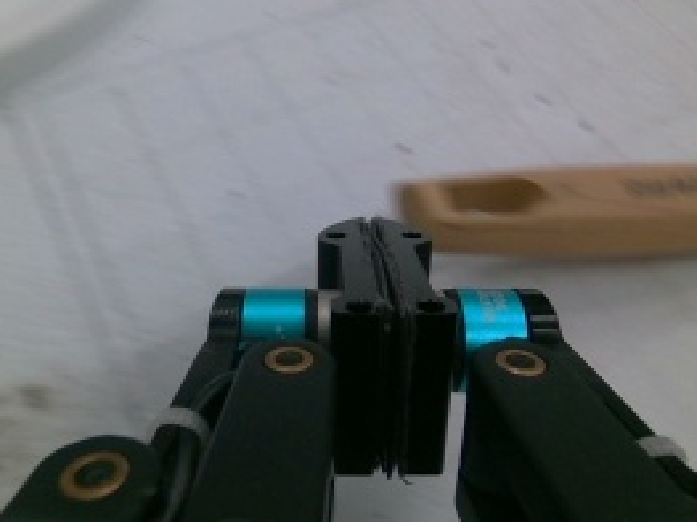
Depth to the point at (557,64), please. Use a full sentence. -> The depth of the point at (557,64) is 7.3 inches.
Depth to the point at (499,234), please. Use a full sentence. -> The depth of the point at (499,234) is 5.0 inches.
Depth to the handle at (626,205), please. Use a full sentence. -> The depth of the handle at (626,205) is 5.2 inches.
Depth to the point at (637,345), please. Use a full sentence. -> The depth of the point at (637,345) is 5.5 inches.
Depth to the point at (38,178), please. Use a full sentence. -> The depth of the point at (38,178) is 5.3 inches.
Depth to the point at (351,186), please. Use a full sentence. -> The depth of the point at (351,186) is 5.9 inches.
